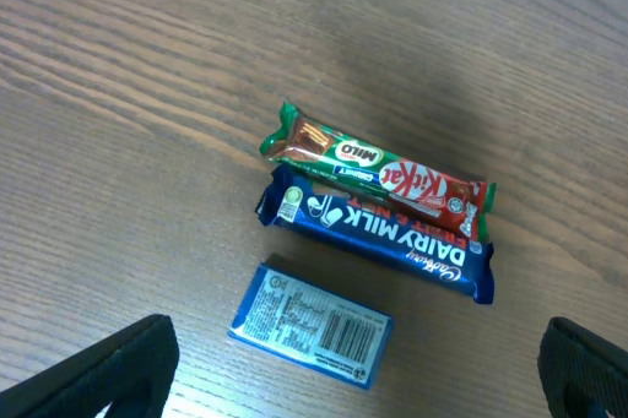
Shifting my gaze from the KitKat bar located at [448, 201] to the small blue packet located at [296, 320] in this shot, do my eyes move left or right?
left
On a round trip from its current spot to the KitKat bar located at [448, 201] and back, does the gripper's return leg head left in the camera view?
yes
